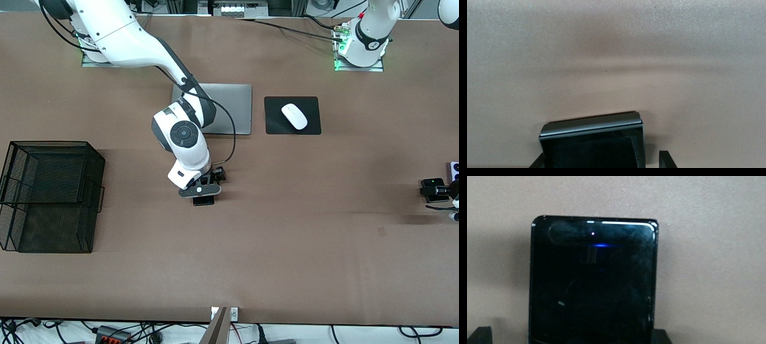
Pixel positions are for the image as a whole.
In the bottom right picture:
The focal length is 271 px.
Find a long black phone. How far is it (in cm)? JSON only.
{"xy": [591, 308], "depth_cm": 14.1}
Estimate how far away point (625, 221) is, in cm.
13.8
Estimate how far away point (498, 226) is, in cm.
16.4
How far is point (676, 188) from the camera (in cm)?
15.8
